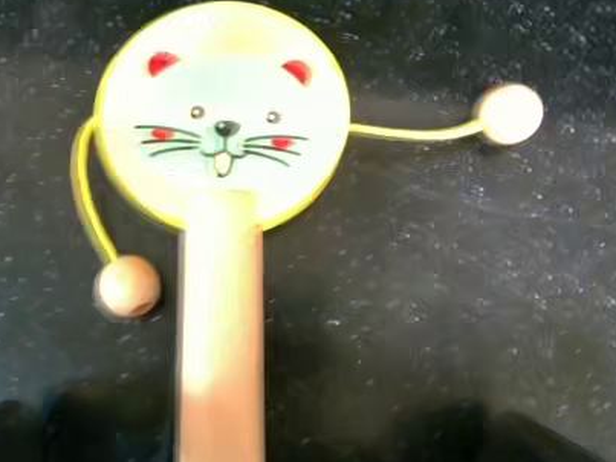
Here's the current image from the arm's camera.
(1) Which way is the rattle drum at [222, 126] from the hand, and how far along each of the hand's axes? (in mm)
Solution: left 8 mm; up 52 mm; forward 18 mm
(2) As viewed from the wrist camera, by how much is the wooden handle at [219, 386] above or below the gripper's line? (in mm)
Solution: up 16 mm
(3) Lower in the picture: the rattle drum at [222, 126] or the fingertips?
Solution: the fingertips
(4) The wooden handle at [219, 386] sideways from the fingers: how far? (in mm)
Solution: left 7 mm
